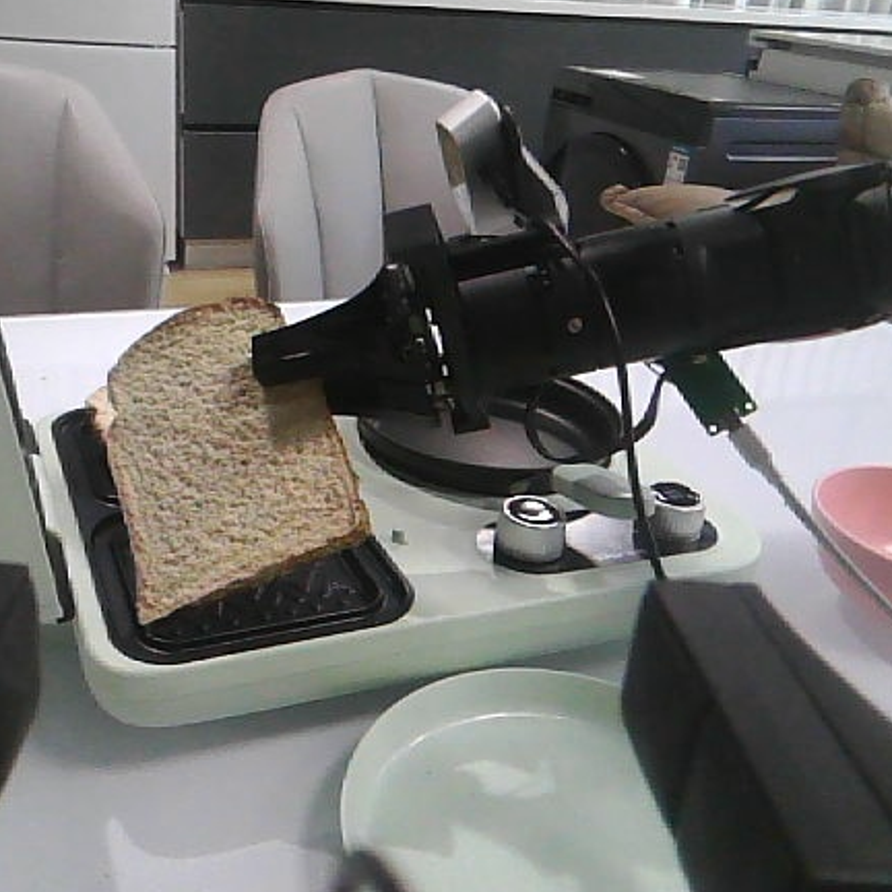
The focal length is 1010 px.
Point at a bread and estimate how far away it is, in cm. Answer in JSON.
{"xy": [234, 478], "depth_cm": 42.6}
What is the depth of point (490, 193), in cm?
42.9
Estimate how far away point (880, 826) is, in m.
0.070
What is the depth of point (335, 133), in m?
1.425
